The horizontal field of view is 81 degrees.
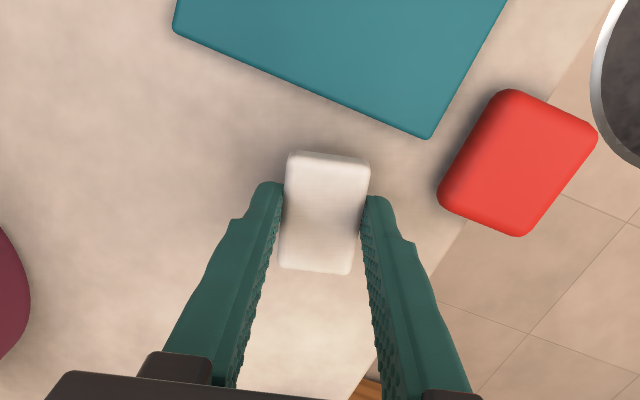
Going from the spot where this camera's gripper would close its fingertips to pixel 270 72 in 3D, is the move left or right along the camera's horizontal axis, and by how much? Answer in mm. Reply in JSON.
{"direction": "left", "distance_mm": 22}

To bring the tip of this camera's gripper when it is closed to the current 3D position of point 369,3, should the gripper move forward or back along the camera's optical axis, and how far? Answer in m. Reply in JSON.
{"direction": "back", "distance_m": 0.022}

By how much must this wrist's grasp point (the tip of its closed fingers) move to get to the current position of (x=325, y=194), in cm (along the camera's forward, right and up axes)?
(-1.3, 0.1, 0.5)

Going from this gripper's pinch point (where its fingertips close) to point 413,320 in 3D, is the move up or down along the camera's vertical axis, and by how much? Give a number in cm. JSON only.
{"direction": "down", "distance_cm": 2.7}

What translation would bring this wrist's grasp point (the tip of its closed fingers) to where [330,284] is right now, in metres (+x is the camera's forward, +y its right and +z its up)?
(0.046, 0.005, -0.045)

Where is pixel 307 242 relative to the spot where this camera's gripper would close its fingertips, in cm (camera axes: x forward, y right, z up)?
(-0.3, -0.7, -1.6)

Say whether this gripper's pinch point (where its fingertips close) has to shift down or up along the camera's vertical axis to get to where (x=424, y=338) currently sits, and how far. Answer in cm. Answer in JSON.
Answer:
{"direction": "down", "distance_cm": 3.0}

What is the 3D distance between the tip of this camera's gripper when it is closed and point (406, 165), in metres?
0.05

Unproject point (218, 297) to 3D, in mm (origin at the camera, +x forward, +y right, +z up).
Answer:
(91, -25, -24)

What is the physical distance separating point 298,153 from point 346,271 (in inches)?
2.29

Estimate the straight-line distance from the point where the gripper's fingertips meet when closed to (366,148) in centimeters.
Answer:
3.6

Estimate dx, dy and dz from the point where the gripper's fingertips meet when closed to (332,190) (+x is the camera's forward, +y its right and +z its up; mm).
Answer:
(-14, 4, 7)

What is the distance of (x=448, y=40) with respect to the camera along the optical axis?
0.15m

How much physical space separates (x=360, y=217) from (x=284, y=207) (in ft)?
0.11

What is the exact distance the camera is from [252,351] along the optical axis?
238mm

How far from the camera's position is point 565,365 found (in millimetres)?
1423

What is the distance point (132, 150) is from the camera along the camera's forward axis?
0.600ft

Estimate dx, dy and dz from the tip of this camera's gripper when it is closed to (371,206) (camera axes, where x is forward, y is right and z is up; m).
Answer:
(-0.014, 0.020, 0.000)

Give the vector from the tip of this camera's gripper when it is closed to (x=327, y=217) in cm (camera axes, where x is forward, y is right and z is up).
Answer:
(-0.8, 0.2, -0.5)

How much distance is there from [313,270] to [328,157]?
0.05 meters
